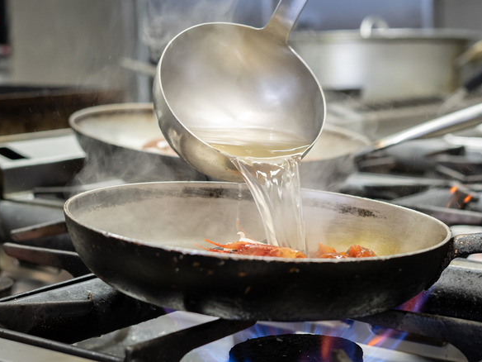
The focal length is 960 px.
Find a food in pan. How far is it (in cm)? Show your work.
Pixel: (284, 252)
Edges: (196, 245), (375, 254)
Apparent span = √((375 − 196)² + (254 − 245)²) = 179 px
Real span ≈ 13.3 cm
Depth = focal length × real span ÷ apparent span = 960 × 13.3 ÷ 179 = 71.3 cm
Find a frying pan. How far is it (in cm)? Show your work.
Pixel: (144, 165)
Edges: (77, 135), (352, 163)
Apparent span = √((352 − 77)² + (163 − 135)²) = 276 px
Real span ≈ 27.9 cm
Depth = focal length × real span ÷ apparent span = 960 × 27.9 ÷ 276 = 97.0 cm
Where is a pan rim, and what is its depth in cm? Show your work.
Pixel: (244, 257)
Edges: (66, 214), (449, 240)
Apparent span = √((449 − 66)² + (240 − 214)²) = 384 px
Real span ≈ 23.9 cm
Depth = focal length × real span ÷ apparent span = 960 × 23.9 ÷ 384 = 59.8 cm
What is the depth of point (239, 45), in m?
0.92
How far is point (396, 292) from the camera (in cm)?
63.5
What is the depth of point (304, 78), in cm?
91.6
